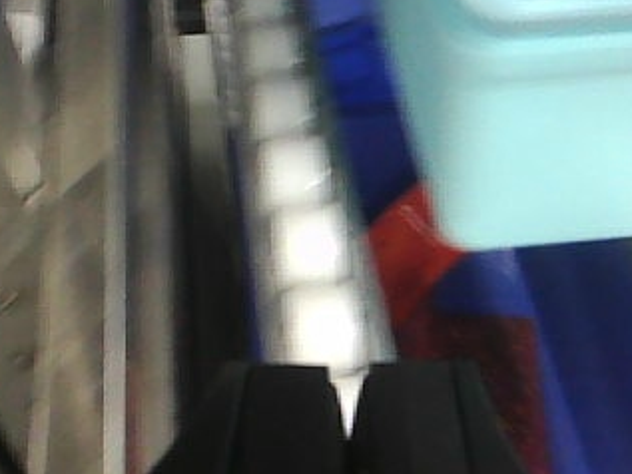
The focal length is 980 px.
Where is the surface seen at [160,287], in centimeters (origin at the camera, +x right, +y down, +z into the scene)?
(-5.0, 1.6, 32.1)

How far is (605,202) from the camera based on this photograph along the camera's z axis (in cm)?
31.3

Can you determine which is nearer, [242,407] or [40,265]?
[242,407]

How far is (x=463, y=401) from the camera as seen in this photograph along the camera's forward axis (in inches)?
3.90

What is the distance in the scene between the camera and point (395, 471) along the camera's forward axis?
8.9 cm

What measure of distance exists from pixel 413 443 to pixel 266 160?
0.29 metres

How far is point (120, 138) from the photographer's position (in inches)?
13.29

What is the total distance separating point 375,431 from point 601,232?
24.7cm

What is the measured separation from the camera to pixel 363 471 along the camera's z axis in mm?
92

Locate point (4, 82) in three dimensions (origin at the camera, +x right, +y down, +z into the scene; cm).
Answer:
(-8.3, -4.1, 26.1)

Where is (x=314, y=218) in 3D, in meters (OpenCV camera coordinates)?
(-0.001, -0.007, 0.362)

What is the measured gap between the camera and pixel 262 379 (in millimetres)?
105

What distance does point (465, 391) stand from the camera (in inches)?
3.96

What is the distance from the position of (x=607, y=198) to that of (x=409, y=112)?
6.8 centimetres

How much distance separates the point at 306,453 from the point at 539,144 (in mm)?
207

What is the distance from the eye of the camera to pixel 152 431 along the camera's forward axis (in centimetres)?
30.0

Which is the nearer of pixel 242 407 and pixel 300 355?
pixel 242 407

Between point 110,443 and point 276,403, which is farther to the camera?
point 110,443

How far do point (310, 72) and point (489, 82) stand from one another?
6.65 inches

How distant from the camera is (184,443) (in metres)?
0.09
